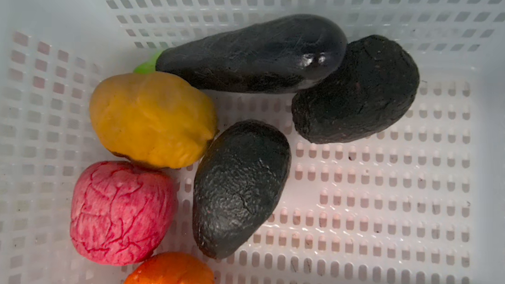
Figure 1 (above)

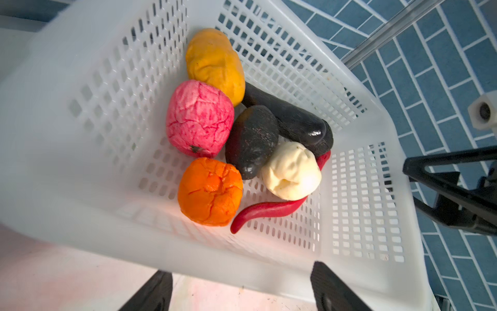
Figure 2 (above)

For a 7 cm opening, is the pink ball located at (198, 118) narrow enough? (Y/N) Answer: Y.
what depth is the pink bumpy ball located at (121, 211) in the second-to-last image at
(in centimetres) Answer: It's about 18.8 cm away.
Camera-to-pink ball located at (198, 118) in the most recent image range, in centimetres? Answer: The pink ball located at (198, 118) in the most recent image sits about 14.2 cm away.
